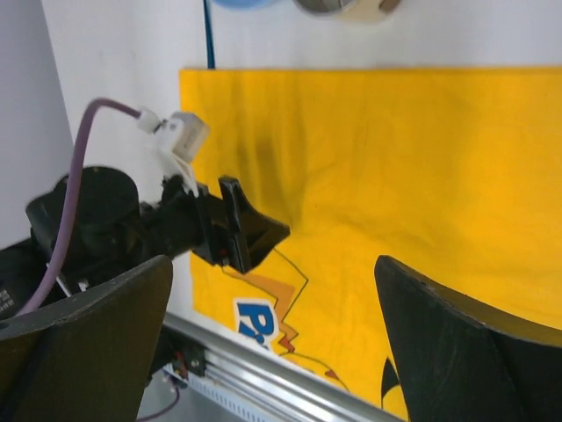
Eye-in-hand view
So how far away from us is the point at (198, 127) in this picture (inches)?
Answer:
It's roughly 12.5 inches from the lens.
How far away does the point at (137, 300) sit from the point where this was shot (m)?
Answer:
Estimated at 0.112 metres.
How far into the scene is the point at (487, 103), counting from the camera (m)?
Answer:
That's 0.275 metres.
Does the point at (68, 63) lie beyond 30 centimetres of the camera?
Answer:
yep
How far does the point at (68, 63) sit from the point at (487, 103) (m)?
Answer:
Around 0.683 metres, point to point.
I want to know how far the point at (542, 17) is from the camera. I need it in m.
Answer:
I'd estimate 0.246 metres.
